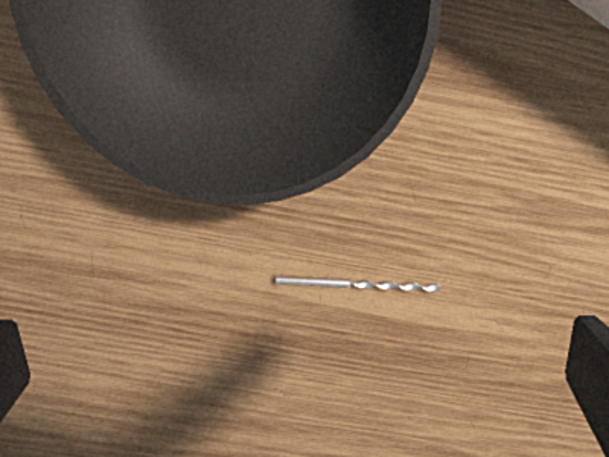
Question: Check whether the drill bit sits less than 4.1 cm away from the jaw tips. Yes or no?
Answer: No

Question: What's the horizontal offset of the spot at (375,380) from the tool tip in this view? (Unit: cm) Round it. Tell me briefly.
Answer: From here, 2 cm right.

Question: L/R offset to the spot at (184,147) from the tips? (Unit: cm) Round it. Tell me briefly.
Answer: Looks like 4 cm left.

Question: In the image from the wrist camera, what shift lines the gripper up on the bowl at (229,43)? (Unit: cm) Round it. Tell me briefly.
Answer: You'd go 3 cm left and 5 cm up.

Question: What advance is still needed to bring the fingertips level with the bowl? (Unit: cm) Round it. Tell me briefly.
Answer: Around 8 cm to go.

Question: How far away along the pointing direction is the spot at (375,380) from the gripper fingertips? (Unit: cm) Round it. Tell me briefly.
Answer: The spot at (375,380) is 8 cm ahead.

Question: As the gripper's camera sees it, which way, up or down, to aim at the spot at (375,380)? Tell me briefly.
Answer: Down, toward the spot at (375,380).

